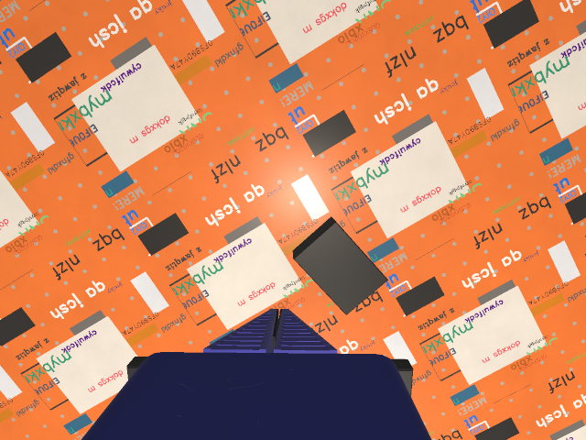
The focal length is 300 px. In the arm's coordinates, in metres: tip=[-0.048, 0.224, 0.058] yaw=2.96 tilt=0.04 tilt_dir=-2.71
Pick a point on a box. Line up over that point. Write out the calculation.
Box: at (339, 266)
Where the gripper would land: (283, 257)
Gap right in the image ≈ 0.044 m
Gap up in the image ≈ 0.000 m
Image right, in the arm's axes = (cos(yaw), sin(yaw)) = (cos(2.96), sin(2.96)) = (-0.984, 0.181)
Image up, in the arm's axes = (-sin(yaw), cos(yaw)) = (-0.181, -0.984)
Move = gap right * image right + gap up * image up = 0.044 * (-0.984, 0.181) + 0.000 * (-0.181, -0.984) = (-0.043, 0.008) m
Target = tip + move = (-0.048, 0.224) + (-0.043, 0.008) = (-0.091, 0.232) m
Length of the move = sqrt((-0.043)^2 + 0.008^2) = 0.044 m
Lined up already (within 0.02 m)? 0.044 >= 0.02, so no
